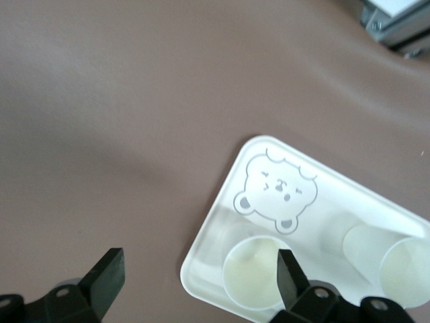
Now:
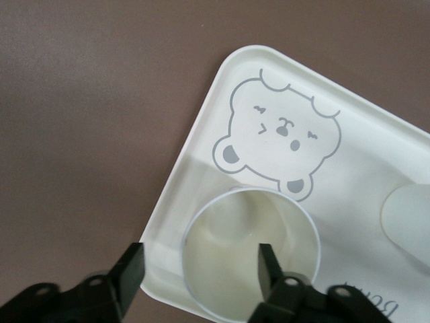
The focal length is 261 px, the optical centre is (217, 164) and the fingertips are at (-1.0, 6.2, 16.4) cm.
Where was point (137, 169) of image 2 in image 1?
[184, 210]
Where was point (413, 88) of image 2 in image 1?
[366, 161]
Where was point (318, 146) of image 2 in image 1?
[302, 198]
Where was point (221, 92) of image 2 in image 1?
[241, 163]
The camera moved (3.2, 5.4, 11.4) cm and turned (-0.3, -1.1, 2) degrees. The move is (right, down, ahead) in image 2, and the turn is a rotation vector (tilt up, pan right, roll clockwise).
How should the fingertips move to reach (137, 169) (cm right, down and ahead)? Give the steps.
Match in image 1: (184, 210)
Lens distortion: small
Corrected for the turn = (184, 210) rotated by (0.3, 1.1, -2) degrees = (191, 210)
Disparity in x = 191 - 137 = 54 px
Pixels from centre = 191 - 217 = -26 px
Depth = (focal length · move right - pixels from centre · move ahead) / disparity = (261 · 3.2 - (-26) · 11.4) / 54 = (835.2 - (-296.4)) / 54 = 1131.6 / 54 = 21.0 cm
Right of the camera = (x - centre x) · depth / focal length = (137 - 217) · 21.0 / 261 = -6.4 cm
Down from the camera = (y - centre y) · depth / focal length = (169 - 164) · 21.0 / 261 = 0.4 cm
From the fingertips = (right, down, depth) - fingertips = (-6.4, 0.4, 21.0) - (-1.0, 6.2, 16.4) = (-5.4, -5.8, 4.6) cm
Would the fingertips close on that exact spot? no
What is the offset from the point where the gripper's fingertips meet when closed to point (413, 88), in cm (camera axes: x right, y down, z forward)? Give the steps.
Match in image 1: (366, 161)
Lens distortion: small
Corrected for the turn = (366, 161) rotated by (0.3, 1.1, -2) degrees = (373, 154)
Disparity in y = 154 - 88 = 66 px
Pixels from centre = 154 - 164 = -10 px
Depth = (focal length · move down - pixels from centre · move ahead) / disparity = (261 · 5.4 - (-10) · 11.4) / 66 = (1409.4 - (-114)) / 66 = 1523.4 / 66 = 23.1 cm
Right of the camera ≈ 17.6 cm
Down from the camera ≈ -6.8 cm
From the fingertips = (right, down, depth) - fingertips = (17.6, -6.8, 23.1) - (-1.0, 6.2, 16.4) = (18.6, -13.0, 6.7) cm
Would the fingertips close on that exact spot? no
